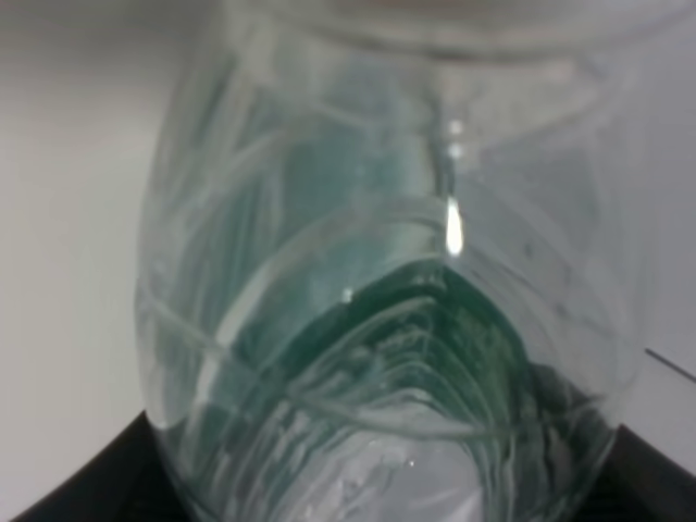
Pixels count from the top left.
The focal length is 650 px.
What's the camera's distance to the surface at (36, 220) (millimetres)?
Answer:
191 mm
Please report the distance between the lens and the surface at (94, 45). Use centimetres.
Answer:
18.7 cm
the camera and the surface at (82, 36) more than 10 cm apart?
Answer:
yes
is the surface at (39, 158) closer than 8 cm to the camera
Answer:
no
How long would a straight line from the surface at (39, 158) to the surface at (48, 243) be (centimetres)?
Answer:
2.5 cm
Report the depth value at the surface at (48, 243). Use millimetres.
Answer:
194 mm
